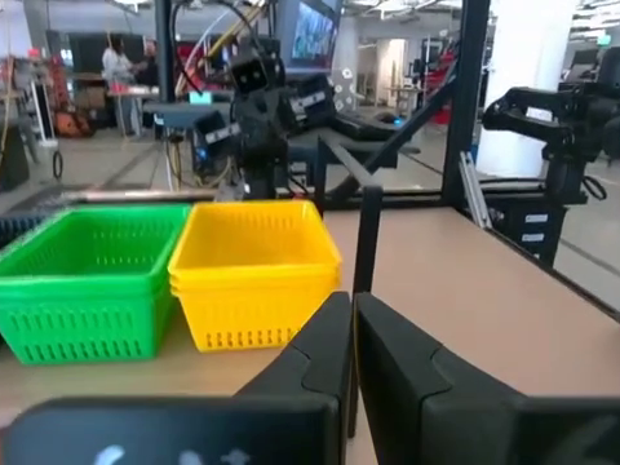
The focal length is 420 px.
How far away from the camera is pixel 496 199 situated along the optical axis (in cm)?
80.0

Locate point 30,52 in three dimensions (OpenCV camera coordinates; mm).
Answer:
(-2348, -1514, 3519)

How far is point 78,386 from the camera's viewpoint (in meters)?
0.292

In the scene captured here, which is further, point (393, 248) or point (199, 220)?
point (393, 248)

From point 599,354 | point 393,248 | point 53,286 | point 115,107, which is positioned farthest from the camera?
point 115,107

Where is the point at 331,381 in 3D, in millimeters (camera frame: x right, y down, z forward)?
(3, 22, 62)

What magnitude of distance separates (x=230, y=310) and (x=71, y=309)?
108 mm

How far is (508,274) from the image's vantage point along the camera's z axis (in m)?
0.492

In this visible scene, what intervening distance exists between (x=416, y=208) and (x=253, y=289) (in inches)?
18.35

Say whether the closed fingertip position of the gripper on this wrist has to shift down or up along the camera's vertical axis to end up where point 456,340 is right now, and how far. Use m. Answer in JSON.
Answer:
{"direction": "down", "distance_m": 0.078}

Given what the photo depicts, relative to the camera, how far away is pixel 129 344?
0.310 metres

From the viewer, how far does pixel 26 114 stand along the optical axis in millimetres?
3633

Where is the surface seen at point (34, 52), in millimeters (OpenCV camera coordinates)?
(-2319, -1516, 3524)

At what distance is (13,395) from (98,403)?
1.058 feet

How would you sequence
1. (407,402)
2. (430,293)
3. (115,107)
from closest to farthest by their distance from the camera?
(407,402)
(430,293)
(115,107)

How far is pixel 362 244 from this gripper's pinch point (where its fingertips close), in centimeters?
12.9

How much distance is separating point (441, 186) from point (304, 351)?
0.732 meters

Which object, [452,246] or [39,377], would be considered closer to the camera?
[39,377]

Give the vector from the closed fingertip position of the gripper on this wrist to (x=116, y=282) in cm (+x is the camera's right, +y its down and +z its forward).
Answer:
(-14.2, 1.3, 17.3)

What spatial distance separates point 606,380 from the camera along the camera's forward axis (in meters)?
0.330

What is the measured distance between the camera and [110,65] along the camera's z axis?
3726 millimetres

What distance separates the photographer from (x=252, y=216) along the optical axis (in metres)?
0.408

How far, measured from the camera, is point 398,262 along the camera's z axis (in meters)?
0.515

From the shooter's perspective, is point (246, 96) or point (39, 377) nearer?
point (39, 377)

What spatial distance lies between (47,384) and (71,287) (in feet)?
0.251

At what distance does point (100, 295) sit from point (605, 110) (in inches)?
32.09

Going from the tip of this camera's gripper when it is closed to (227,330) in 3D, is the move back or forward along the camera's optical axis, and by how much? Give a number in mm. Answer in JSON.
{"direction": "forward", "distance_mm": 207}
